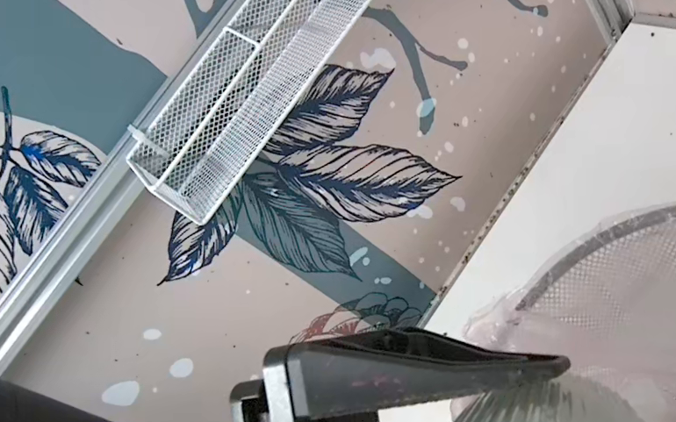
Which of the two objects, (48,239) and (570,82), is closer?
(48,239)

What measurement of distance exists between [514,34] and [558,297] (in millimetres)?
548

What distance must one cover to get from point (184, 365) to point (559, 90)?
608mm

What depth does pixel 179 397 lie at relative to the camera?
0.74 metres

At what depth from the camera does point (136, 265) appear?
68.9cm

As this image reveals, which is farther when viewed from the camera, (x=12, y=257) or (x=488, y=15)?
(x=488, y=15)

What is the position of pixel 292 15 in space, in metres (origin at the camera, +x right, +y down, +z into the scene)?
(-0.031, -0.164, 0.622)

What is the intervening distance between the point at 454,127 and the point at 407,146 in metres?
0.07

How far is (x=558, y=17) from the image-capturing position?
0.82m

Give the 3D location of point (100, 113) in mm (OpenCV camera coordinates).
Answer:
(-199, -74, 643)

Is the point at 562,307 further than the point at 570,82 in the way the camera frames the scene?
No

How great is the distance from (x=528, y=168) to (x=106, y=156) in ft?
1.73

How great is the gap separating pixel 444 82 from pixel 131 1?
340 millimetres

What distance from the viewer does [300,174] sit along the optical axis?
0.73 metres

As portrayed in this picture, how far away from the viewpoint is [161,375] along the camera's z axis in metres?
0.73

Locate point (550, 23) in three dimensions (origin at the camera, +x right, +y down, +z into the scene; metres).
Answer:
(0.295, -0.244, 0.821)

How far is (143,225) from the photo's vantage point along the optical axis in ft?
2.24

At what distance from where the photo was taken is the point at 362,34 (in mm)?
723

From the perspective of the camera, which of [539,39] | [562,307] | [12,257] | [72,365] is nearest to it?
[562,307]

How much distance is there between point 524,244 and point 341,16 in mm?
320

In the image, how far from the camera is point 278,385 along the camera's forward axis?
0.18m

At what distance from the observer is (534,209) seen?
0.74 meters

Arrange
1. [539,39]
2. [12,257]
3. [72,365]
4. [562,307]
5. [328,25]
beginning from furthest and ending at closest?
[539,39] > [72,365] > [12,257] > [328,25] > [562,307]
